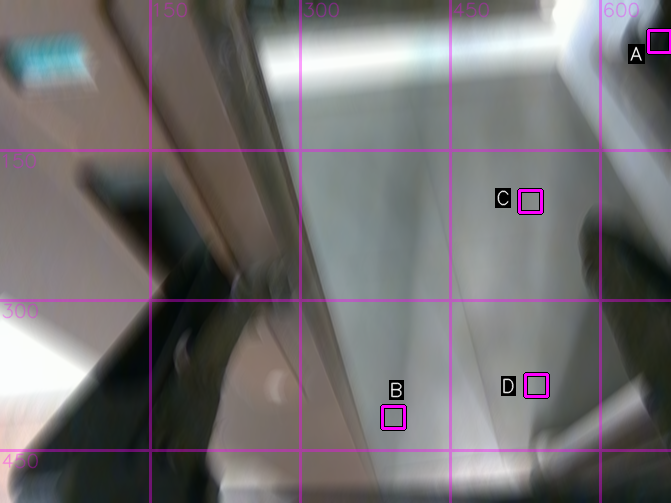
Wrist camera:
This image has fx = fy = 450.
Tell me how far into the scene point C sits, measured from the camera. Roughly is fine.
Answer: Around 1.3 metres.
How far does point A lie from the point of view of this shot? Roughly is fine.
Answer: Around 1.2 metres.
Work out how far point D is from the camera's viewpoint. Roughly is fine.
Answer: Around 1.1 metres.
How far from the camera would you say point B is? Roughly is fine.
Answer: Around 1.1 metres.
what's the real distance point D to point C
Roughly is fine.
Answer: Around 0.6 metres.
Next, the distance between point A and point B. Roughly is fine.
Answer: Around 1.3 metres.
